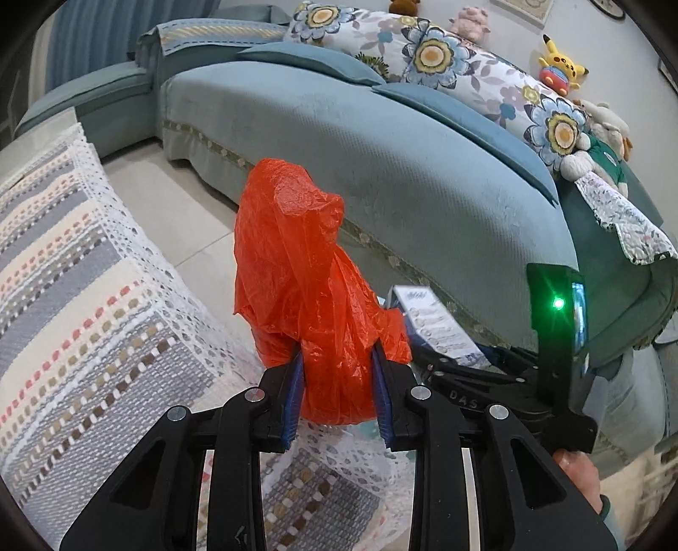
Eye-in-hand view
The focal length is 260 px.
1. Would you say the surface at <463, 371> or the sofa at <403, 148> is farther from the camera?
A: the surface at <463, 371>
B: the sofa at <403, 148>
B: the sofa at <403, 148>
2. What is the distance between the camera and the surface at <157, 283>?
A: 8.4 centimetres
B: 14.9 centimetres
B: 14.9 centimetres
3. How much distance separates the camera from the surface at <469, 215>?
A: 41.6 centimetres
B: 83.0 centimetres
C: 165.5 centimetres
D: 330.1 centimetres
A: 41.6 centimetres
4. distance camera the surface at <285, 62>
A: 312.9 centimetres
B: 643.8 centimetres
C: 73.9 centimetres
D: 152.1 centimetres
C: 73.9 centimetres
5. I need to know if the surface at <201, 259> is closer than 30 centimetres to the camera.
A: No
B: Yes
A: No
6. From where this photo was taken, how far away is the crumpled bag at <305, 305>?
A: 35.6 centimetres
B: 19.5 centimetres
C: 10.7 centimetres
C: 10.7 centimetres
7. Could you work out the distance between the sofa at <403, 148> and the crumpled bag at <305, 305>?
A: 104.5 centimetres
B: 160.3 centimetres
C: 44.4 centimetres
D: 68.1 centimetres
C: 44.4 centimetres
8. At what distance from the camera does the surface at <459, 396> appear?
A: 13.8 centimetres
B: 37.8 centimetres
C: 22.9 centimetres
A: 13.8 centimetres
